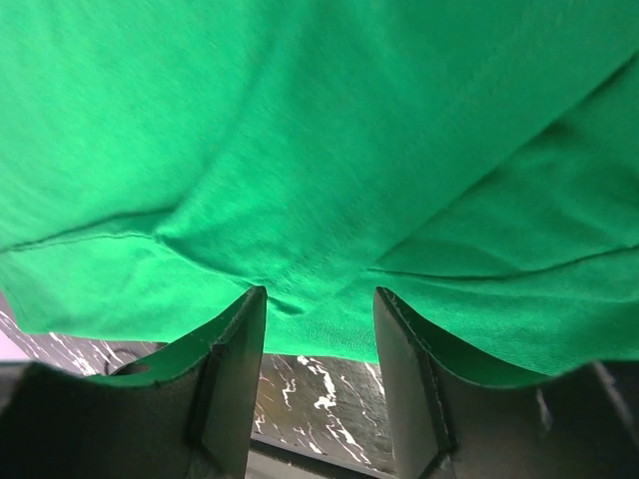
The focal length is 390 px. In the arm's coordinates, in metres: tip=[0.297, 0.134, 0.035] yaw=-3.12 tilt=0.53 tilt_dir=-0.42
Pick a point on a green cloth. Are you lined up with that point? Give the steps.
Green cloth: pixel (322, 152)
Where the gripper would land: (342, 263)
Gap right in the picture ≈ -0.008 m
Gap up in the picture ≈ 0.049 m
Picture right, in the arm's axes = (cos(yaw), sin(yaw)) = (cos(-3.12), sin(-3.12)) = (-1.000, -0.022)
Picture up, in the arm's axes = (-sin(yaw), cos(yaw)) = (0.022, -1.000)
Move = gap right · picture right + gap up · picture up = -0.008 · (-1.000, -0.022) + 0.049 · (0.022, -1.000) = (0.009, -0.049) m
Goal = tip + move = (0.297, 0.134) + (0.009, -0.049) = (0.306, 0.085) m
Distance to move = √(0.009² + (-0.049)²) = 0.050 m
Lined up (within 0.02 m)? 0.050 ≥ 0.02, so no
